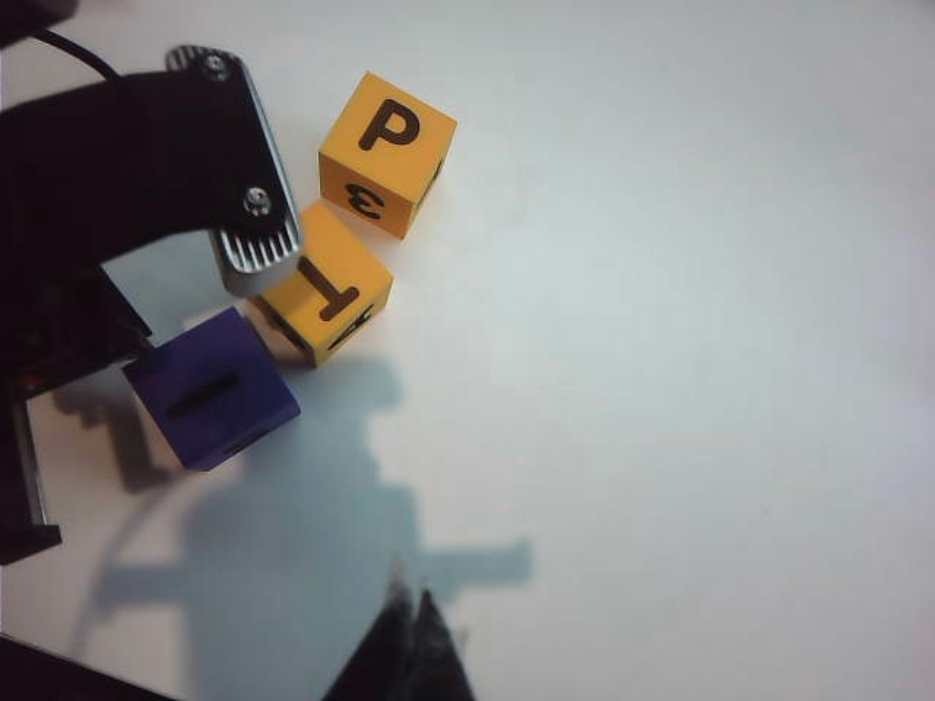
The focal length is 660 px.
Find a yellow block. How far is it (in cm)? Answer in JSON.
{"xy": [384, 149], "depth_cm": 32.0}
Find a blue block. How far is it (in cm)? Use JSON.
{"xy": [212, 390], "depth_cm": 28.1}
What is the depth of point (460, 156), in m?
0.38
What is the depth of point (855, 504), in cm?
39.1
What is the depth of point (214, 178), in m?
0.17
